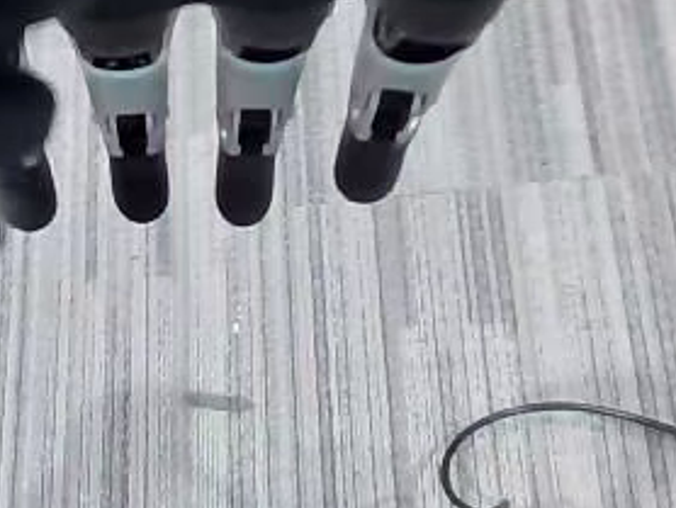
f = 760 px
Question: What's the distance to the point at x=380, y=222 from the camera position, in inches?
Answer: 27.4 inches

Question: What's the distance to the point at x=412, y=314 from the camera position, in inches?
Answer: 26.6 inches

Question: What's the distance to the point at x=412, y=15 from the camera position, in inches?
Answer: 5.0 inches

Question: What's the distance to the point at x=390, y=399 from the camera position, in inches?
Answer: 25.8 inches

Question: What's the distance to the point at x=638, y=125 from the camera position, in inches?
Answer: 28.9 inches

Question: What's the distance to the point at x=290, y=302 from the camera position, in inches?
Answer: 26.5 inches

